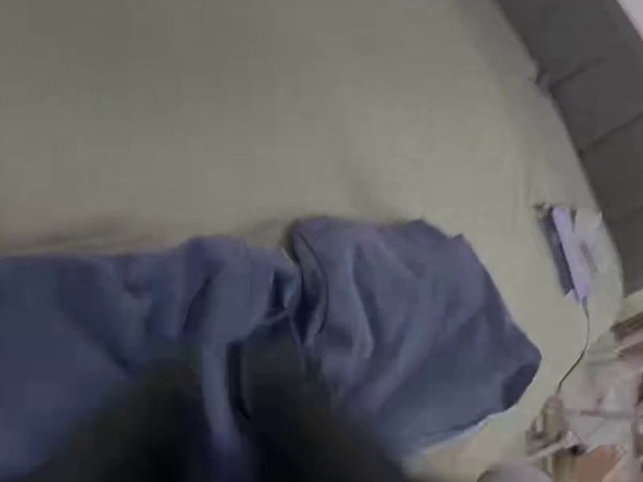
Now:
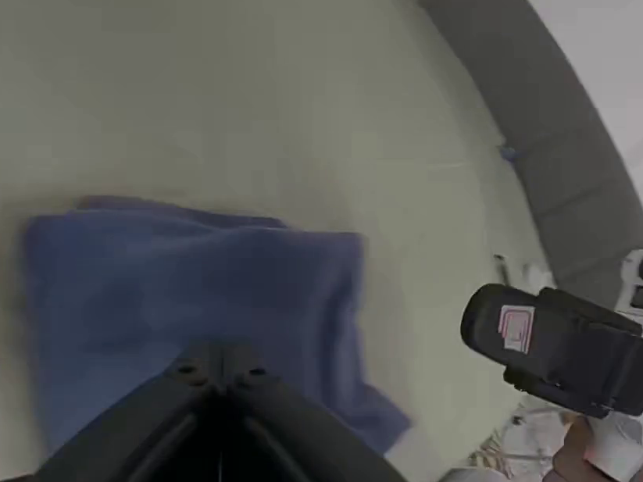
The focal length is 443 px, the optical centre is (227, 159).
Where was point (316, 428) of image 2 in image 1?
on the gripper
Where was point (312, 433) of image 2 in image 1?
on the gripper
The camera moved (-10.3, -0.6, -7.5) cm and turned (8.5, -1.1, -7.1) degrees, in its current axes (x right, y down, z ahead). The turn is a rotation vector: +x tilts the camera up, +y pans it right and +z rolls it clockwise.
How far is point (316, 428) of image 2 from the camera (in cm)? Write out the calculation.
Match in image 1: it moves with the camera, so can't triangulate
Depth by eye ≈ 6.9 cm
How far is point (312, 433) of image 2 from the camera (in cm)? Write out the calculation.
Match in image 1: it moves with the camera, so can't triangulate
Depth by eye ≈ 6.8 cm
